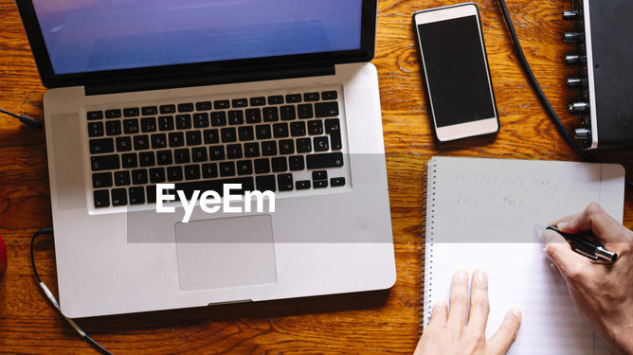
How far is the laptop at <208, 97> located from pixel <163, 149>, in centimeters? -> 7.1 cm
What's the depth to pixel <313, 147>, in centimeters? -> 88.2 cm
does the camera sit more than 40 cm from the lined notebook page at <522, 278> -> yes
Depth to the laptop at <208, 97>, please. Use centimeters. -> 88.5 cm
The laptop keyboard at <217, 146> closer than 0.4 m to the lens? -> no
